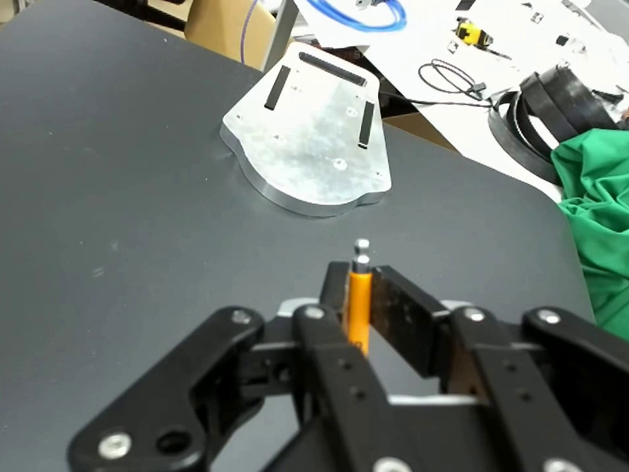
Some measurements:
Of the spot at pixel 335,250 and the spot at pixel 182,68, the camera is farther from the spot at pixel 182,68.
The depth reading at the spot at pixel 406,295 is 143 millimeters.
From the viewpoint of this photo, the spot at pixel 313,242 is 452 millimeters away.
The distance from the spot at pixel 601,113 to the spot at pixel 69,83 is 682 millimeters.
